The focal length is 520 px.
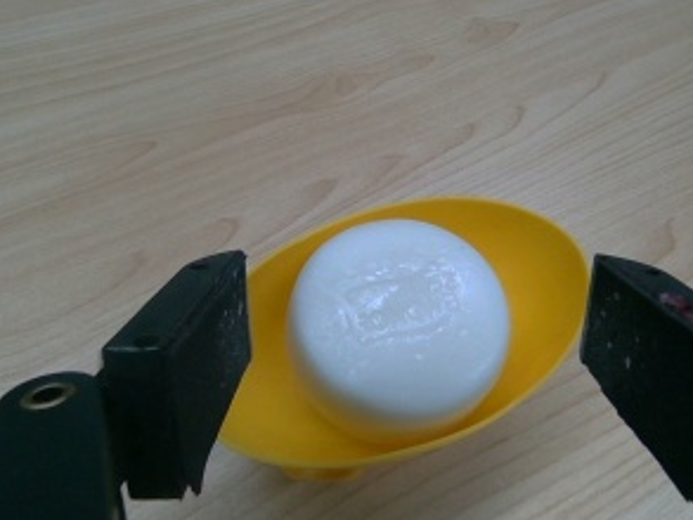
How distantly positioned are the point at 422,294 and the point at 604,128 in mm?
192

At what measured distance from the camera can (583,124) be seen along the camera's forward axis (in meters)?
0.274

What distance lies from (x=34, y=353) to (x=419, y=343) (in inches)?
6.03

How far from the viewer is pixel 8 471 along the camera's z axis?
0.179 ft

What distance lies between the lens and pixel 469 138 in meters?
0.266

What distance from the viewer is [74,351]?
0.202 meters

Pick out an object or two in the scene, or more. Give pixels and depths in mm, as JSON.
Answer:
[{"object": "white puck", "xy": [403, 322], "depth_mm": 141}, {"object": "yellow dish", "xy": [545, 284], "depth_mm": 170}, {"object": "table", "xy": [105, 117], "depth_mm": 267}]

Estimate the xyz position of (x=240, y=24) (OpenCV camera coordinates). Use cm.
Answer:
(-6.4, -14.2, 31.0)

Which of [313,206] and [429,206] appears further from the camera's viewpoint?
[313,206]

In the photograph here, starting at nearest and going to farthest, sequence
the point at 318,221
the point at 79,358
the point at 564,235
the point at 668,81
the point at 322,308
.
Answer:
1. the point at 322,308
2. the point at 564,235
3. the point at 79,358
4. the point at 318,221
5. the point at 668,81

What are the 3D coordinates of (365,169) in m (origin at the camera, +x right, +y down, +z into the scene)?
(0.010, -0.045, 0.253)

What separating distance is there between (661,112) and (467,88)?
4.35 inches

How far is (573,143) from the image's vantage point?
267 mm

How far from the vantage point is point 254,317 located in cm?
16.4

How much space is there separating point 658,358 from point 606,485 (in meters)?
0.129

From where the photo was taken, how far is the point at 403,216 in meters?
0.175

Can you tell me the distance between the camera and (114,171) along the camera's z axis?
249mm

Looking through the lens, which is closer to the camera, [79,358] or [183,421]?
[183,421]
